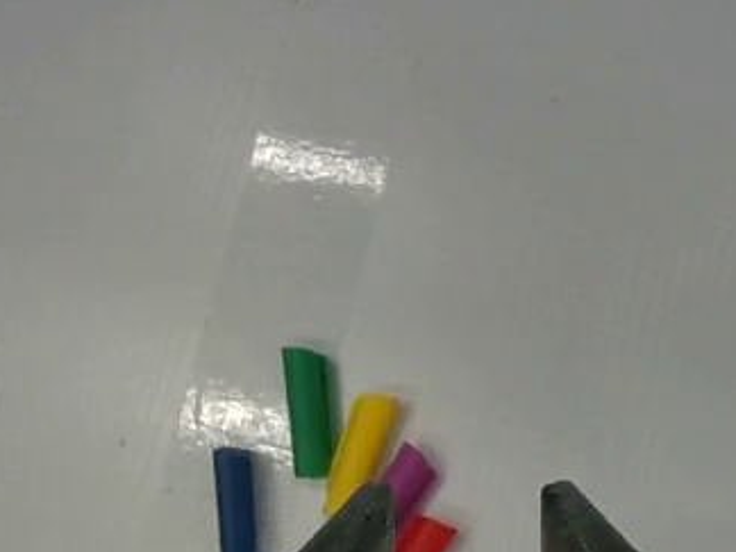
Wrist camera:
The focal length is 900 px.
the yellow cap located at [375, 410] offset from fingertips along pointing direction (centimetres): 9.2
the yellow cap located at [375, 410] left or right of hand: left
